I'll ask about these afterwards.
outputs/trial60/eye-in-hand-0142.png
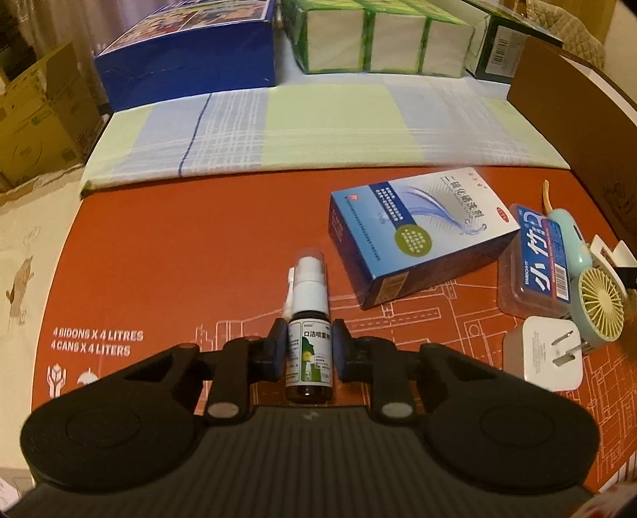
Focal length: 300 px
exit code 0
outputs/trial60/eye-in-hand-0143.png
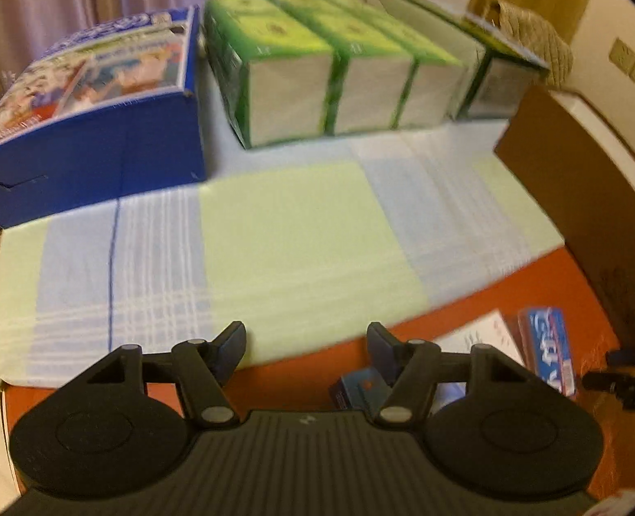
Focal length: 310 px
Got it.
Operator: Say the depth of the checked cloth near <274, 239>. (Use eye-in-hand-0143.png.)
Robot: Roughly 8.5 in from the viewpoint.
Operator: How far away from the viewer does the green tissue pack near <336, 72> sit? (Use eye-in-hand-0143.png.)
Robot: That's 8.6 in.
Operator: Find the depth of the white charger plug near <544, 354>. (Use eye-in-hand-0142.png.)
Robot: 5.1 in or so.
